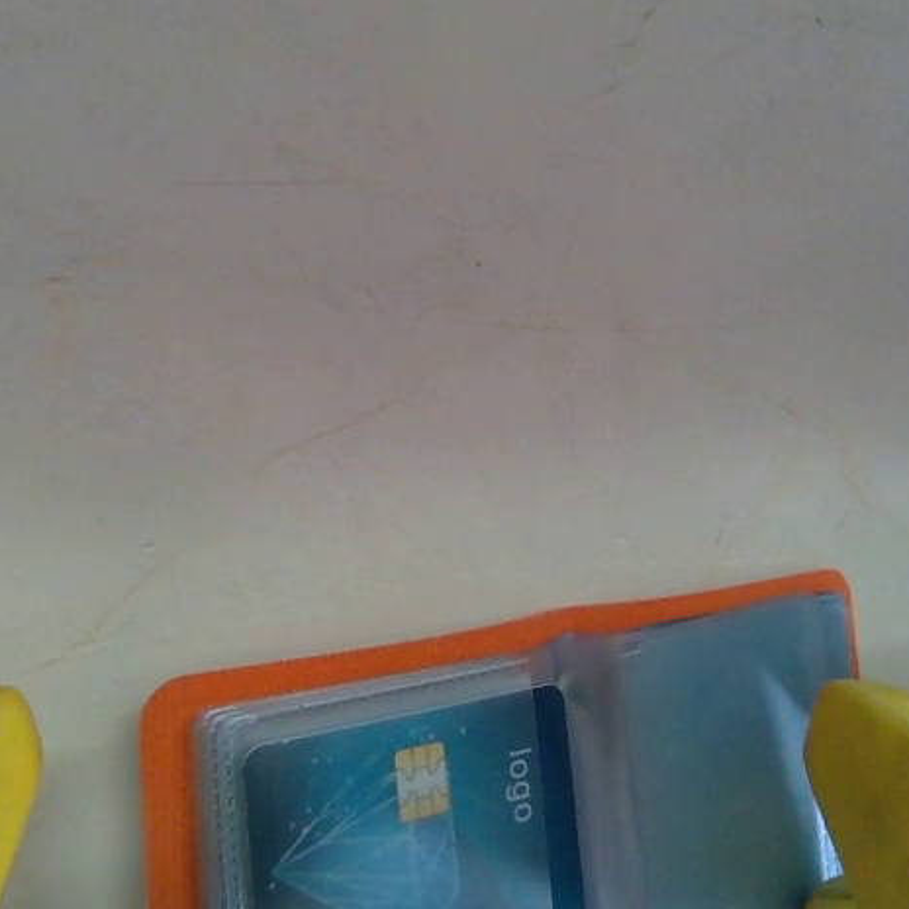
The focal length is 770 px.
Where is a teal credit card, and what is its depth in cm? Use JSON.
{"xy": [433, 810], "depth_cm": 12.3}
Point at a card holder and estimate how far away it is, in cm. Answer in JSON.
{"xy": [355, 792], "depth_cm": 12.0}
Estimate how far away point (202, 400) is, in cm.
12.9
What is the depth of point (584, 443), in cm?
15.2
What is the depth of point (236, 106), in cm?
13.5
